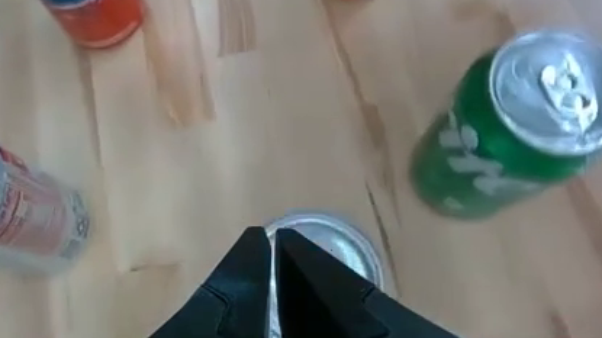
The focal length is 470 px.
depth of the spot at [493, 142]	211 millimeters
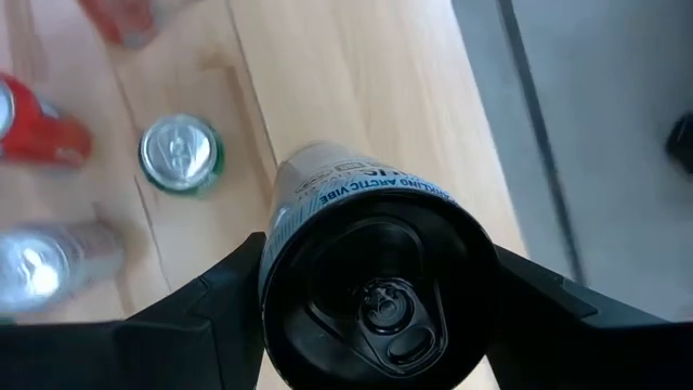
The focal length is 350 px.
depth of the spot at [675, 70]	1899 millimeters
